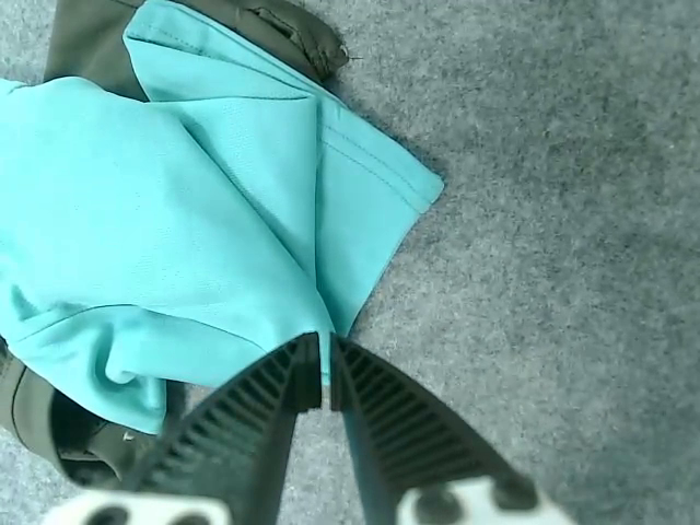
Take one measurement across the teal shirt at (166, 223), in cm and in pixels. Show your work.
Physical size ≈ 15.4 cm
Opposite edges: (64, 393), (268, 55)
Size in pixels = sqrt((268 - 64)^2 + (393 - 55)^2) = 395 px
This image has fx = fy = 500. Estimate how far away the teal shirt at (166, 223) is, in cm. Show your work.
Depth = focal length * physical size / size in pixels = 500 * 15.4 / 395 = 19.5 cm
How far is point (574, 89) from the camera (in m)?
0.208
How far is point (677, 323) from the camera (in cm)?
23.4
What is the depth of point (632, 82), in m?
0.206
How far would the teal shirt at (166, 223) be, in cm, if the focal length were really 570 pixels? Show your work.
Depth = focal length * physical size / size in pixels = 570 * 15.4 / 395 = 22.2 cm
